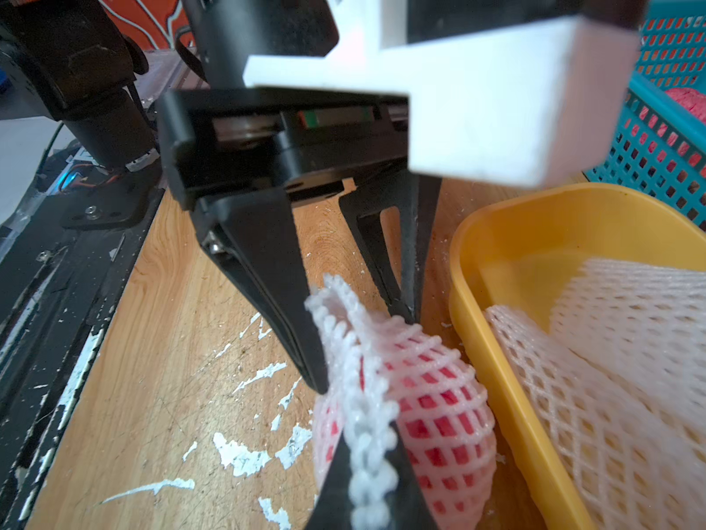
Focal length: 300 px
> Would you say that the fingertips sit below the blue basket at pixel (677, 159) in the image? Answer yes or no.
Yes
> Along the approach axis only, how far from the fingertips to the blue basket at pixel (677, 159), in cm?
Approx. 15.3 cm
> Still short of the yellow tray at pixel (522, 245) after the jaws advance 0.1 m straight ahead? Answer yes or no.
Yes
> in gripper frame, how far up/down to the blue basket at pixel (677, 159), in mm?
53 mm up
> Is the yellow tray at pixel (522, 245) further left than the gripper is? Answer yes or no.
No
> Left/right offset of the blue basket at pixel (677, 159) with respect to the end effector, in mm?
213 mm right
